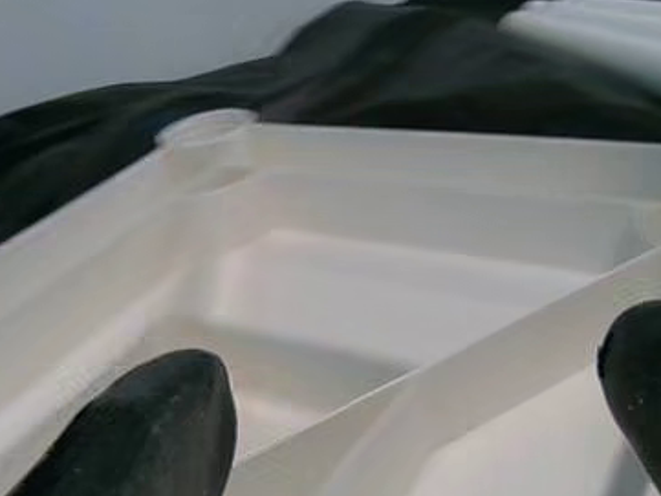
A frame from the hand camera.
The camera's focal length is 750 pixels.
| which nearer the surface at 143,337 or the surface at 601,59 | The surface at 143,337. |
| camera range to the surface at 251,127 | 386 millimeters. |
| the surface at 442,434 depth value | 213 millimeters. |
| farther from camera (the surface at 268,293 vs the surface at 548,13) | The surface at 548,13. |
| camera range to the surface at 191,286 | 322 millimeters. |
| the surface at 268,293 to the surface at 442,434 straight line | 122 millimeters. |
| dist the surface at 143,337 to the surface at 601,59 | 362 millimeters. |
